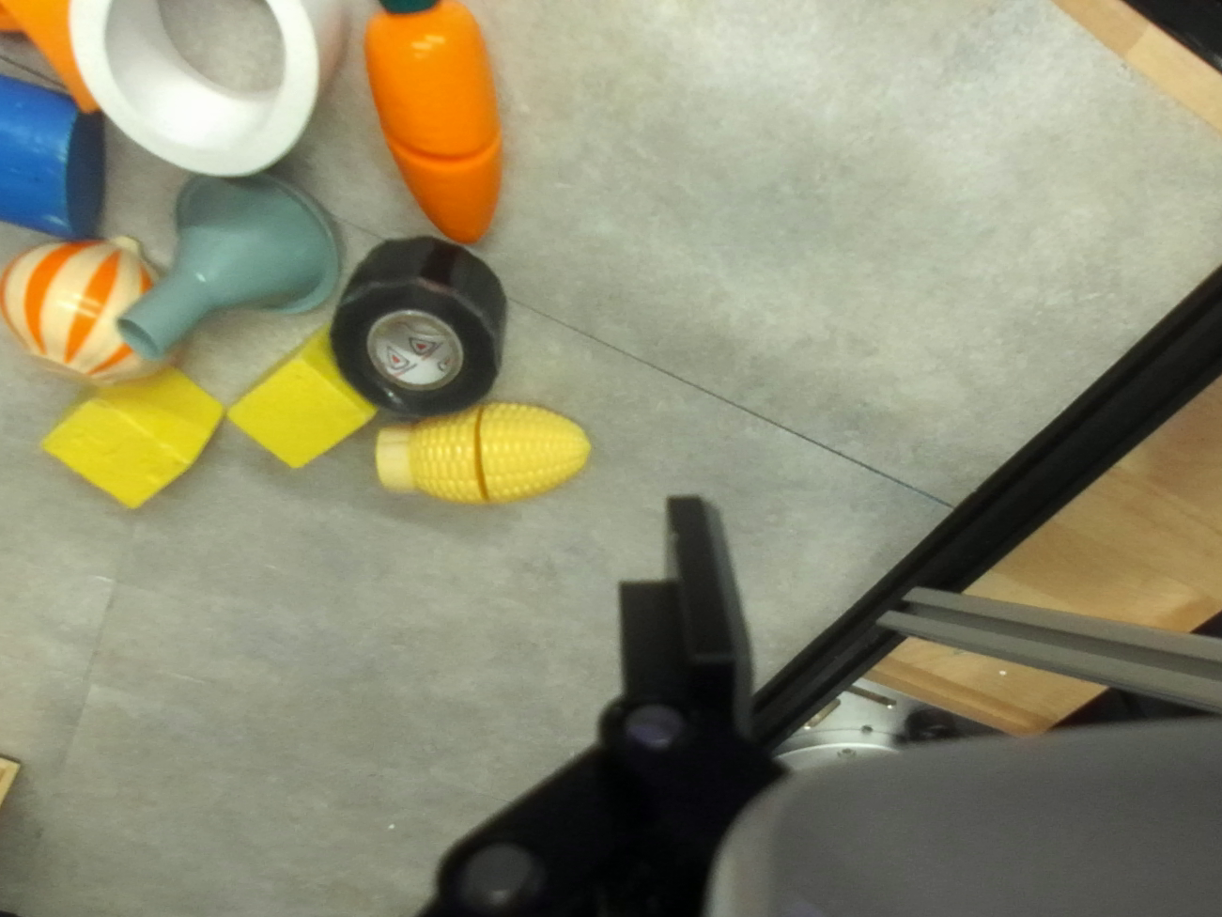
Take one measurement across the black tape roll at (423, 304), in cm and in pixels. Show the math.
True size ≈ 5.4 cm
Edge pixels: (336, 314), (503, 338)
Size in the image = √((503 − 336)² + (338 − 314)²) = 169 px
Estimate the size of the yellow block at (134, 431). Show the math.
True size ≈ 5.4 cm
Edge pixels: (93, 483), (181, 372)
Size in the image = √((181 − 93)² + (483 − 372)²) = 142 px
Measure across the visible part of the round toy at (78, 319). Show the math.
True size ≈ 4.2 cm
Edge pixels: (70, 242), (85, 379)
Size in the image = √((85 − 70)² + (379 − 242)²) = 138 px
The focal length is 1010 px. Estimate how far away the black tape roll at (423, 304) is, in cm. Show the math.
Distance from the camera = focal length × true size ÷ size in the image = 1010 × 5.4 ÷ 169 = 32.3 cm
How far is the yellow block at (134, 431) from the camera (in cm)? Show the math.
Distance from the camera = focal length × true size ÷ size in the image = 1010 × 5.4 ÷ 142 = 38.4 cm
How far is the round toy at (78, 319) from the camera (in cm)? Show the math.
Distance from the camera = focal length × true size ÷ size in the image = 1010 × 4.2 ÷ 138 = 30.7 cm
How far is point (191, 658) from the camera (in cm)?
49.8
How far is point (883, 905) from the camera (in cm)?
7.0
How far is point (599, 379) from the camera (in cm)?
37.8
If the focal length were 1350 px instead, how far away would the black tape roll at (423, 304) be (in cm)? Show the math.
Distance from the camera = focal length × true size ÷ size in the image = 1350 × 5.4 ÷ 169 = 43.1 cm
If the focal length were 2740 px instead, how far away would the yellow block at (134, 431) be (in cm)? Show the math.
Distance from the camera = focal length × true size ÷ size in the image = 2740 × 5.4 ÷ 142 = 104.2 cm
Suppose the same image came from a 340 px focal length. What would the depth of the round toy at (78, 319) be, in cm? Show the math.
Distance from the camera = focal length × true size ÷ size in the image = 340 × 4.2 ÷ 138 = 10.3 cm
